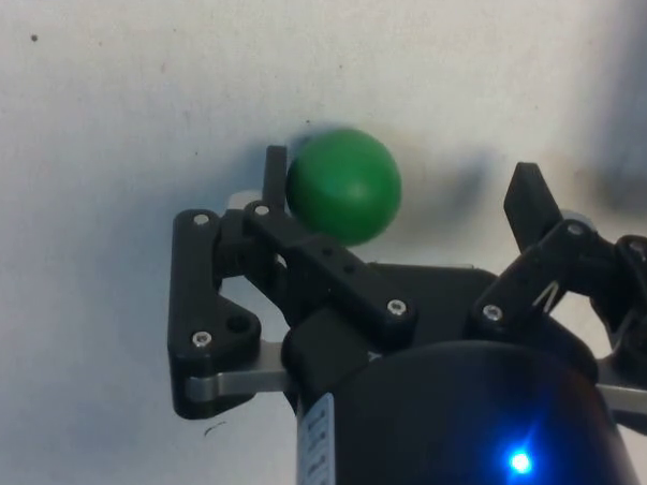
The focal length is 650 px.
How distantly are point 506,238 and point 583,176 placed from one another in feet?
0.131

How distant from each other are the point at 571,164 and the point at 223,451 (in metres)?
0.237

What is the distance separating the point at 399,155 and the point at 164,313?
130 mm

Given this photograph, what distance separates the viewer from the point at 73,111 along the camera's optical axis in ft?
0.783

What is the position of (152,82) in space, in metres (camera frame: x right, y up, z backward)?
(-0.061, 0.057, -0.234)

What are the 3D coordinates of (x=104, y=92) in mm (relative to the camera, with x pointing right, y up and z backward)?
(-78, 53, -236)

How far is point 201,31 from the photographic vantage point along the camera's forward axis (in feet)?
0.739

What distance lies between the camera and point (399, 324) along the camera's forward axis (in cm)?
13.4

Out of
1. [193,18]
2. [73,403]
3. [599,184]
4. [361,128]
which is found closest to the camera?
[193,18]

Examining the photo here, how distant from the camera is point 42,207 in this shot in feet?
0.859

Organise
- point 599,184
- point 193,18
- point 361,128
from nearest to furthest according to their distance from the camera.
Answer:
point 193,18
point 361,128
point 599,184

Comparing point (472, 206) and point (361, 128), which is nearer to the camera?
point (361, 128)

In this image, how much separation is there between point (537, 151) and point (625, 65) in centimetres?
4.3

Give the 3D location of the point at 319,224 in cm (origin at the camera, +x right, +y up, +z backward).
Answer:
(-0.1, 0.6, -22.6)

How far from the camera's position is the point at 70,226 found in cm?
26.8

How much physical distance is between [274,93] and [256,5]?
0.031 metres

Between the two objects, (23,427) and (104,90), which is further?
(23,427)

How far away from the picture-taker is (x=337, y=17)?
0.225m

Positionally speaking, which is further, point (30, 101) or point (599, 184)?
point (599, 184)

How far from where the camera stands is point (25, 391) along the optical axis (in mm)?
324

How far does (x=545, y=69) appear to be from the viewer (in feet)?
0.793

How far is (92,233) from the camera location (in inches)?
10.67
